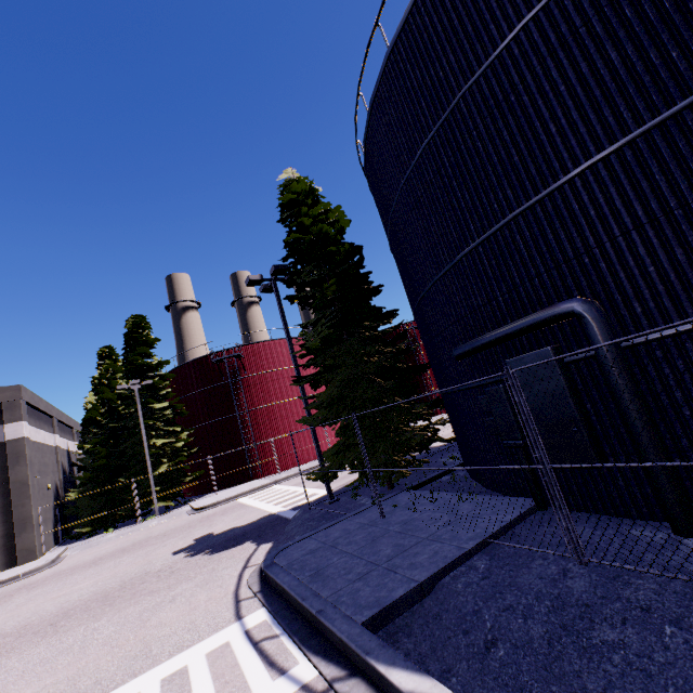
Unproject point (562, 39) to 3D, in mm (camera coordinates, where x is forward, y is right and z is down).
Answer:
(6098, 3802, -5402)

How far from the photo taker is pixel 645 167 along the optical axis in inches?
214

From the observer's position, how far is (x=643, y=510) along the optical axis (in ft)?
19.6

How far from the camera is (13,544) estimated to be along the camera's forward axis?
20750 millimetres

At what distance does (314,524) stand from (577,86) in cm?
1298

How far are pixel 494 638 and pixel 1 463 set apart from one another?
29116 millimetres

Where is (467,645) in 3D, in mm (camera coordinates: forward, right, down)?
(4652, 1621, 4020)

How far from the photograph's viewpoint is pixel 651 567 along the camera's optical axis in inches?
187

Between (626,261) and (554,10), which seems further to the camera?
(554,10)

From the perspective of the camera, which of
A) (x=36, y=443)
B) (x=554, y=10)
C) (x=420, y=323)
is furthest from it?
(x=36, y=443)

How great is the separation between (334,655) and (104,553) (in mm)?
18988

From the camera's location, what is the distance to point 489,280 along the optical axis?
25.9ft

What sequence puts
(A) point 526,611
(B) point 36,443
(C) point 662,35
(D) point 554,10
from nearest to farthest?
(A) point 526,611
(C) point 662,35
(D) point 554,10
(B) point 36,443

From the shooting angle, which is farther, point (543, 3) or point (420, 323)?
point (420, 323)

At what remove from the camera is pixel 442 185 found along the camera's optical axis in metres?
8.66

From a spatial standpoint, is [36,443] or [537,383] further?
[36,443]

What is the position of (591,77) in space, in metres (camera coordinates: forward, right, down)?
(5.84, 4.14, -4.54)

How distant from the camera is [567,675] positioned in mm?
3877

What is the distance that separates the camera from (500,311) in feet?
25.6

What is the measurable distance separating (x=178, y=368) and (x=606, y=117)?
35.4 m

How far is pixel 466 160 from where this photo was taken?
7910mm

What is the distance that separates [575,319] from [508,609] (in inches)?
192

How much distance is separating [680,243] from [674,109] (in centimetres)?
196
